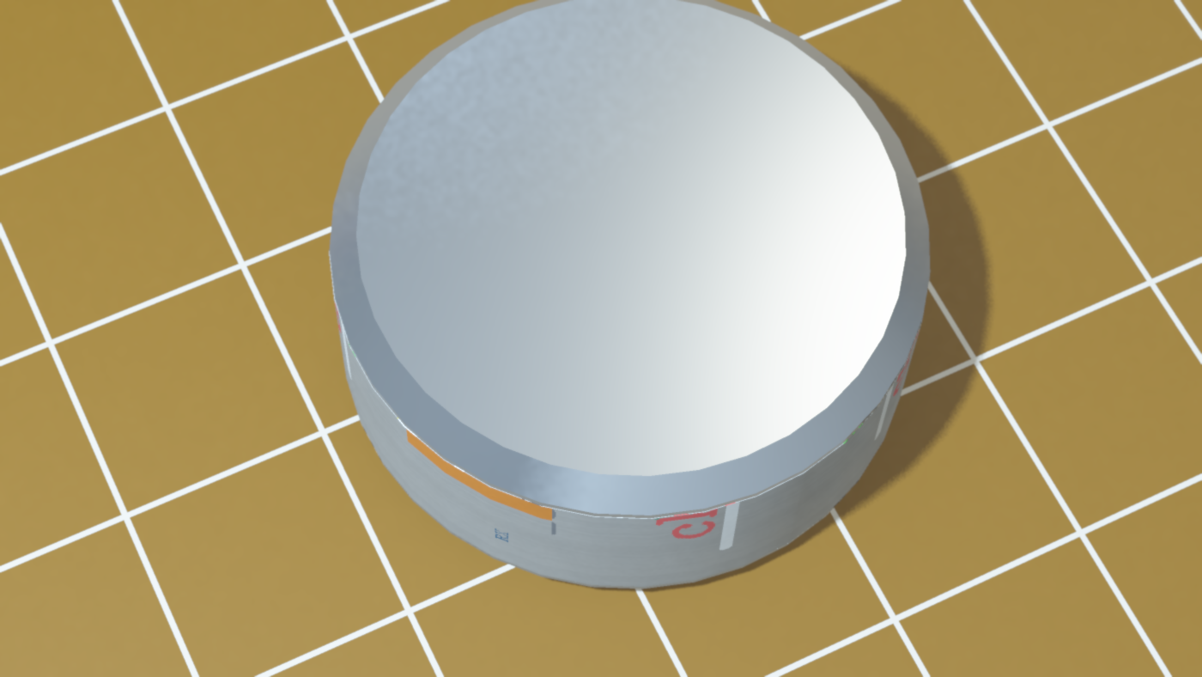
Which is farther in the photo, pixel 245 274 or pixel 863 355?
pixel 245 274

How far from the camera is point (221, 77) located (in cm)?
41.1

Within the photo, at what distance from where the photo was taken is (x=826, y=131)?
36.7 cm

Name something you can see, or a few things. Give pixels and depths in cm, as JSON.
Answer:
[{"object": "can", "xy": [628, 287], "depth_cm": 35.5}]

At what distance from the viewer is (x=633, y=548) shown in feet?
1.16

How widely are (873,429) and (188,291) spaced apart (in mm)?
108

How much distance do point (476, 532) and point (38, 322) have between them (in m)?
0.08

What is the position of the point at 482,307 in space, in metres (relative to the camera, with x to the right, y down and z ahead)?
(-0.016, -0.004, 0.354)

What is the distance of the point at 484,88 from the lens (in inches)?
14.55

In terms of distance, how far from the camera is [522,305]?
0.35 m

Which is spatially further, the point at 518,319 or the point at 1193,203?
the point at 1193,203

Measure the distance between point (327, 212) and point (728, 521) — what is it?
0.292ft

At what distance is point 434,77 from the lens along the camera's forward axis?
0.37 metres

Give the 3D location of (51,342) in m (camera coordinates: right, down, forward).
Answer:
(-0.083, 0.001, 0.389)

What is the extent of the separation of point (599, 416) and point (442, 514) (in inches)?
1.34

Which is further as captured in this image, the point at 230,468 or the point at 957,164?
the point at 957,164

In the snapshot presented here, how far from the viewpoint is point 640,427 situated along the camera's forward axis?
0.35m

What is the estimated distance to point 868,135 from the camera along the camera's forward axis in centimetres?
36.7
